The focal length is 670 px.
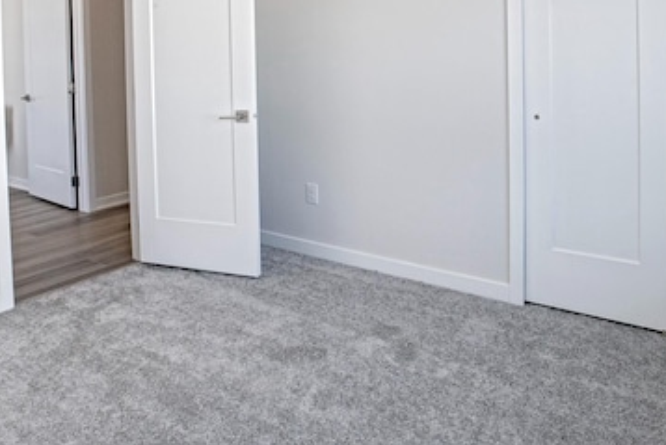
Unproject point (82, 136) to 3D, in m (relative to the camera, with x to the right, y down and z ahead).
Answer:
(-2.10, -0.72, 5.46)

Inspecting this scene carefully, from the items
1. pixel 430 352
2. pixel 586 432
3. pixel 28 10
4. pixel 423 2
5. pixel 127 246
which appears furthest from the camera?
pixel 28 10

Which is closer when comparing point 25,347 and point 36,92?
point 25,347

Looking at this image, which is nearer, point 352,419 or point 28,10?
point 352,419

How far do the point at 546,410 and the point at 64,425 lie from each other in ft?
5.43

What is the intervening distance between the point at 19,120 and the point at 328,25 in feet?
12.5

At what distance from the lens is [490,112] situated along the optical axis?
130 inches

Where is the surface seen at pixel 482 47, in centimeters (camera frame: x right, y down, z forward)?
(74, -87, 326)

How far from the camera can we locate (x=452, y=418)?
2.37m

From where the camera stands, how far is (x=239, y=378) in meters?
2.63

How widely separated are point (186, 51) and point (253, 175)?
32.1 inches

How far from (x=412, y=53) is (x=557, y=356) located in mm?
1672

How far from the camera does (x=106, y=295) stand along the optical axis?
11.6 ft

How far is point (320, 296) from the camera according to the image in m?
3.51

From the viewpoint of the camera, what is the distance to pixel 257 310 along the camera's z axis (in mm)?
3335

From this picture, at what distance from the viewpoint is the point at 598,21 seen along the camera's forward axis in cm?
294

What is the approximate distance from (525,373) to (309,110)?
2048 mm

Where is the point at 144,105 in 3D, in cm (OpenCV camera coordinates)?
(-112, -70, 387)

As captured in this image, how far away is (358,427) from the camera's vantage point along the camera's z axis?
231cm

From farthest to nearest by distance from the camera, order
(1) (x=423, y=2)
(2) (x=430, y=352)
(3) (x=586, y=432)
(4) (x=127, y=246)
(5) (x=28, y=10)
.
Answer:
1. (5) (x=28, y=10)
2. (4) (x=127, y=246)
3. (1) (x=423, y=2)
4. (2) (x=430, y=352)
5. (3) (x=586, y=432)

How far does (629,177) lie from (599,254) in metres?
0.38

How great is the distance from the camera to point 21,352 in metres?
2.87

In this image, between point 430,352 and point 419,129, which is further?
point 419,129
